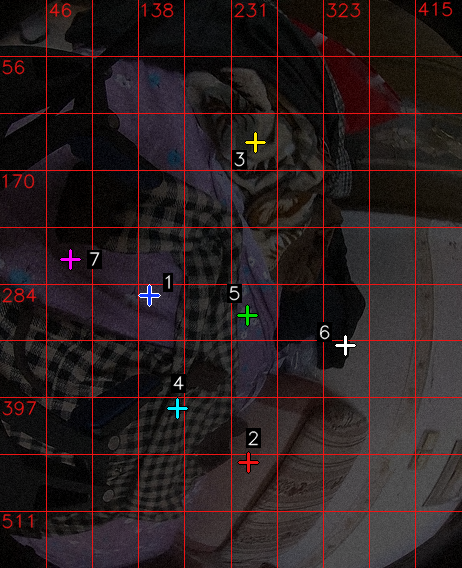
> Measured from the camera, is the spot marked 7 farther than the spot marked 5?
No.
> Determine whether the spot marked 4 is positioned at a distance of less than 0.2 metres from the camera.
No.
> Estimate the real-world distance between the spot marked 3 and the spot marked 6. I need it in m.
0.681 metres.
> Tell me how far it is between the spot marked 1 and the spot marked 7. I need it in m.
0.103 metres.
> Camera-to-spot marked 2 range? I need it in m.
0.454 metres.
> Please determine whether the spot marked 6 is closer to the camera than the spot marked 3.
No.
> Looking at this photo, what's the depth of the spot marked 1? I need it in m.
0.245 metres.
